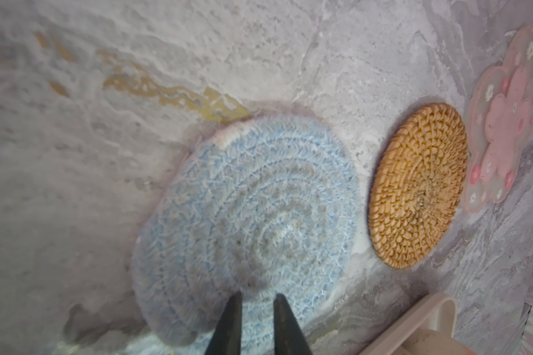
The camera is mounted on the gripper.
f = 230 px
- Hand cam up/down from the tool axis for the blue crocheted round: up
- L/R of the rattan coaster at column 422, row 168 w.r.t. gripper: right
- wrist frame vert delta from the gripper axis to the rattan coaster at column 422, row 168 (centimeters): 2.4 up
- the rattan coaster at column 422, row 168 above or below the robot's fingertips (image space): above
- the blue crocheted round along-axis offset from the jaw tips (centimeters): 1.8
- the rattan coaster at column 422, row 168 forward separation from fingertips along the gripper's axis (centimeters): 7.3
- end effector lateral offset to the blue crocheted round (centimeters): 0.2 to the left
